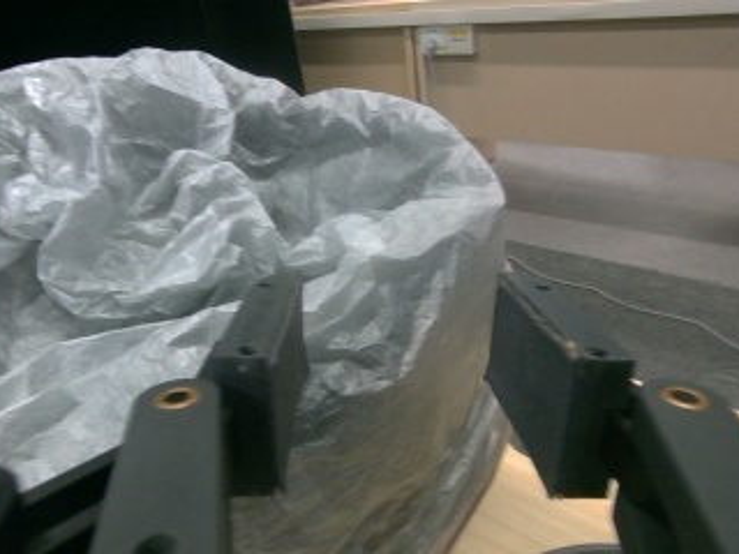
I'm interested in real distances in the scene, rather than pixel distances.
**Straight-line distance, pixel (622,241) to pixel (481,63)? No need to be exact.**
roughly 0.7 m

**Straight-line distance, pixel (610,405) to pixel (530,107)? No need to be exact.**
roughly 1.6 m

**Straight-line distance, pixel (682,146) to pixel (248,446)? No need to be exact.**
roughly 1.6 m

**How far into the scene is pixel (530,107), counting from the camera? No need to be exact.**
roughly 1.5 m

**Find the distance between pixel (622,241) and the camera. No need to be exact.**
roughly 1.6 m

**Tell me how much more distant pixel (481,63) is than pixel (610,405). No need to be exact.**
roughly 1.4 m

